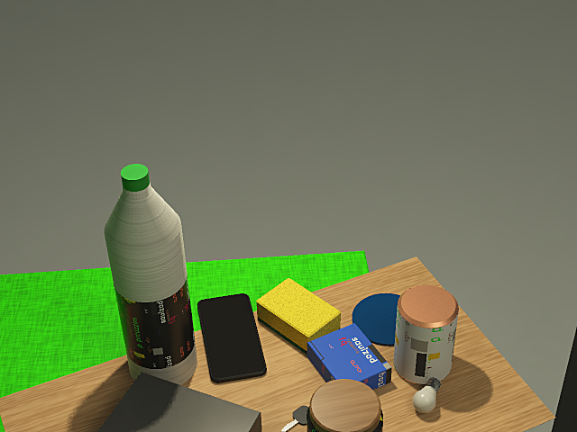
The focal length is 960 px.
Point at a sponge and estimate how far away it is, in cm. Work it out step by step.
Pixel: (297, 314)
Edge pixels: (267, 293), (325, 334)
Size in the image = sqrt((325 - 267)^2 + (334 - 293)^2) = 71 px
Actual size: about 9.9 cm
Depth = focal length * actual size / size in the image = 960 * 9.9 / 71 = 133.9 cm
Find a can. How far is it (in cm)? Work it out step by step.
Pixel: (425, 333)
Edge pixels: (418, 383), (430, 285)
Size in the image = sqrt((430 - 418)^2 + (383 - 285)^2) = 99 px
Actual size: about 12.6 cm
Depth = focal length * actual size / size in the image = 960 * 12.6 / 99 = 122.2 cm
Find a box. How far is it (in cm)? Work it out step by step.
Pixel: (349, 357)
Edge pixels: (324, 380), (372, 344)
Size in the image = sqrt((372 - 324)^2 + (380 - 344)^2) = 60 px
Actual size: about 7.6 cm
Depth = focal length * actual size / size in the image = 960 * 7.6 / 60 = 121.6 cm
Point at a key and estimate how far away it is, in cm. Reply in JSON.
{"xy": [297, 418], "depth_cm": 117.2}
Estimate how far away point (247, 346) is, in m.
1.257
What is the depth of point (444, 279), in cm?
253.2
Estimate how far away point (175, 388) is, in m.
1.169
